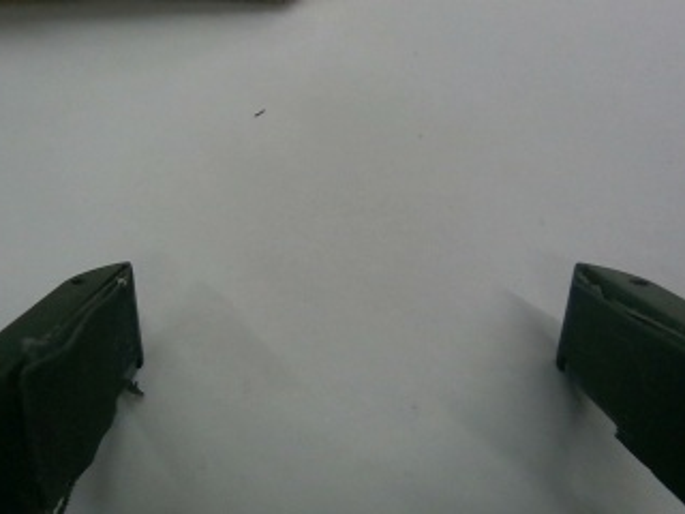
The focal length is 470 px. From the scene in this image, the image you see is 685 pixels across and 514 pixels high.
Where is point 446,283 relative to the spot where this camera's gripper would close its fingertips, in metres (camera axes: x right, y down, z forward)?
(0.023, 0.000, -0.002)

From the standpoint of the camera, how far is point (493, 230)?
4.66 inches

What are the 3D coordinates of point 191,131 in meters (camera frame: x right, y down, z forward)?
(-0.042, -0.035, 0.127)

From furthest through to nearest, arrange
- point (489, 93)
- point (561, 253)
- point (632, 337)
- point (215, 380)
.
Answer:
point (489, 93) → point (561, 253) → point (215, 380) → point (632, 337)

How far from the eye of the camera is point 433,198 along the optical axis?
12.1cm

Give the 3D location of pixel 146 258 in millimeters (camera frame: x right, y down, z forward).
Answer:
(-47, 0, 108)

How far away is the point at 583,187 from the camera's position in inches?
4.97

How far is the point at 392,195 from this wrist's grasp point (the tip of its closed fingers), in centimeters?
2.6

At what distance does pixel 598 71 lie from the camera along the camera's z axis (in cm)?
14.8

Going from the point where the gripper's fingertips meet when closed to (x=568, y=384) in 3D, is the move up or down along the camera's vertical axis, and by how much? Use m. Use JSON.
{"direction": "down", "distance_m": 0.020}

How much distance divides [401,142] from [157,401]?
0.294 feet

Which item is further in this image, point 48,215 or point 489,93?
point 489,93

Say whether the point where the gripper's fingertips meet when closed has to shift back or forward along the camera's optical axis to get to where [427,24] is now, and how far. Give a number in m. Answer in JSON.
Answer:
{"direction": "forward", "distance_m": 0.041}

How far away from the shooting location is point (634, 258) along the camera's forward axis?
0.117 metres

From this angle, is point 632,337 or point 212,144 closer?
point 632,337

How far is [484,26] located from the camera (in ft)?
0.508

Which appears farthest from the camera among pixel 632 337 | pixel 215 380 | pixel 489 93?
pixel 489 93

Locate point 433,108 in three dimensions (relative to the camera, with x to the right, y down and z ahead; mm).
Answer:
(26, -43, 136)

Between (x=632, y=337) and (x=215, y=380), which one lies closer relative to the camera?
(x=632, y=337)

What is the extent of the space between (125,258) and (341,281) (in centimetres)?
5.2

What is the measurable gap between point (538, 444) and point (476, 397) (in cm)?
1.4

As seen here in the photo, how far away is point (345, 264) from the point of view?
111 mm

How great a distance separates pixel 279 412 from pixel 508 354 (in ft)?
0.166

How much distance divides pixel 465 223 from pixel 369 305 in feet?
0.110

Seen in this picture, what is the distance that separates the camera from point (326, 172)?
0.123 m

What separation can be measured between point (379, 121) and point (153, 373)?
89 millimetres

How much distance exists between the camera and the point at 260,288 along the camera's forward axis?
10.6 centimetres
